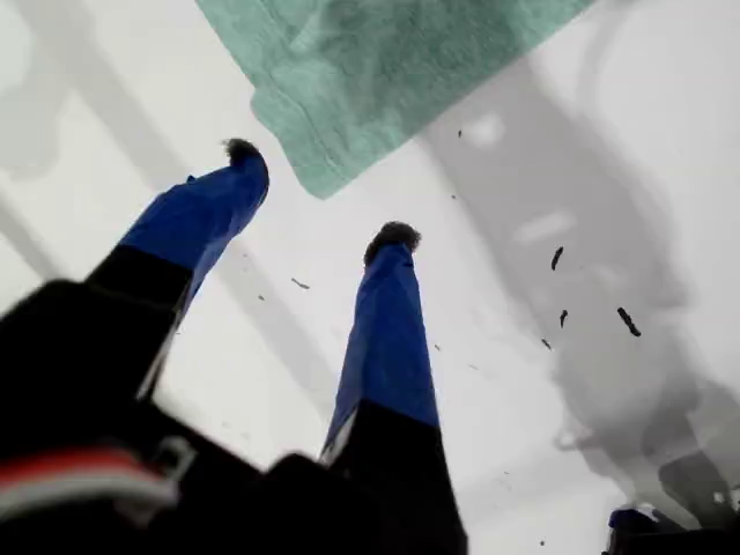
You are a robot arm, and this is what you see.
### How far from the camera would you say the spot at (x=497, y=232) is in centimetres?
~23.5 centimeters.

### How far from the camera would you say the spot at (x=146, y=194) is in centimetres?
~30.7 centimeters.

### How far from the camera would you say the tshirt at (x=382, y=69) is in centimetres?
~21.6 centimeters.

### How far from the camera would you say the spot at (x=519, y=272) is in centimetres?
~24.1 centimeters.

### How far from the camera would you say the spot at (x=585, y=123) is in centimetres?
~19.8 centimeters.

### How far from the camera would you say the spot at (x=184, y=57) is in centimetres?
~24.9 centimeters.

